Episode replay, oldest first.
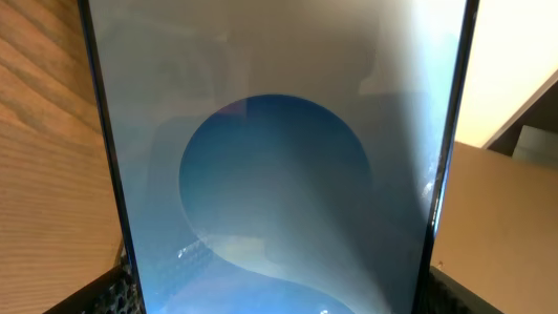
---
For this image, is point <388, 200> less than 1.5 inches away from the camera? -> No.
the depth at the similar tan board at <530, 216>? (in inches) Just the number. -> 28.8
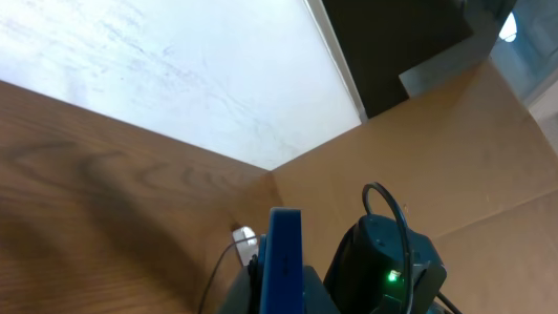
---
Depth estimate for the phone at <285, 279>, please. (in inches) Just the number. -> 2.5
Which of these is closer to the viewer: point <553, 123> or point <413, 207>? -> point <413, 207>
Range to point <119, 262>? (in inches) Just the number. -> 17.2
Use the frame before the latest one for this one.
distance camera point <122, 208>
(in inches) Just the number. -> 3.2
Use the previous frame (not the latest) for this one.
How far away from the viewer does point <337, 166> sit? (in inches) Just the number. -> 3.0
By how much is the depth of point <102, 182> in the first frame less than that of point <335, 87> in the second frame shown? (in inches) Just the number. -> 19.6
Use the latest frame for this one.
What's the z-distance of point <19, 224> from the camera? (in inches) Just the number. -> 13.6
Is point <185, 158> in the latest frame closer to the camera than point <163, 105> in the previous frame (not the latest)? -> No.
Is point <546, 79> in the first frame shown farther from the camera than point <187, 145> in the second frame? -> No.
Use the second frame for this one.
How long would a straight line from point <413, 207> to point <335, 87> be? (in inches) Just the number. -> 17.8
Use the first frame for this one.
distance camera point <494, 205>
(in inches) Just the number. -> 29.9
